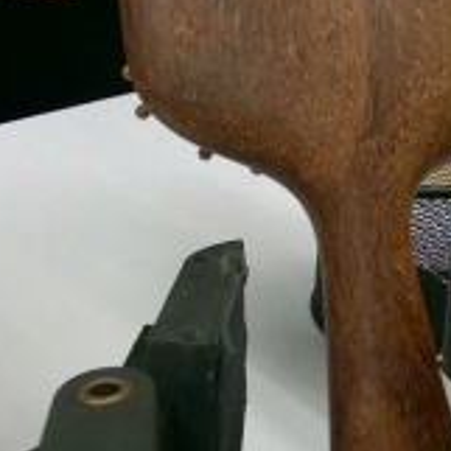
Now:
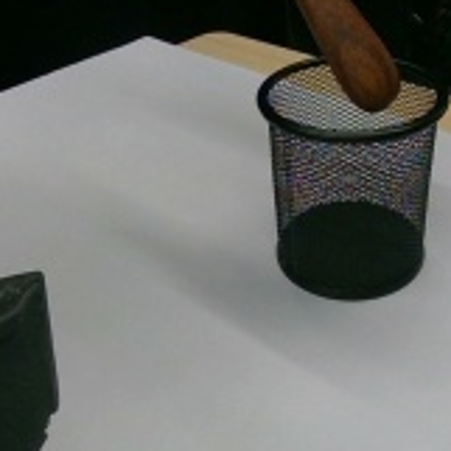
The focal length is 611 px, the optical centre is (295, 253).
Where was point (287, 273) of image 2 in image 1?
[319, 325]
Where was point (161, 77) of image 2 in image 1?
hidden
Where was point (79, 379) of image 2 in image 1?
hidden
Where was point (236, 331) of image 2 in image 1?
[265, 379]
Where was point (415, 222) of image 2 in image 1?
out of view
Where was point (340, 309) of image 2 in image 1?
hidden
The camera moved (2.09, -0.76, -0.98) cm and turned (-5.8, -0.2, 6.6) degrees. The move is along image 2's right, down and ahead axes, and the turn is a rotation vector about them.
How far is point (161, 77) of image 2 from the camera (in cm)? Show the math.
Same point in image 1: hidden, so can't triangulate
Depth by eye ≈ 54.8 cm
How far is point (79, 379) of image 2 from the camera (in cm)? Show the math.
Same point in image 1: hidden, so can't triangulate
Depth by eye ≈ 28.3 cm
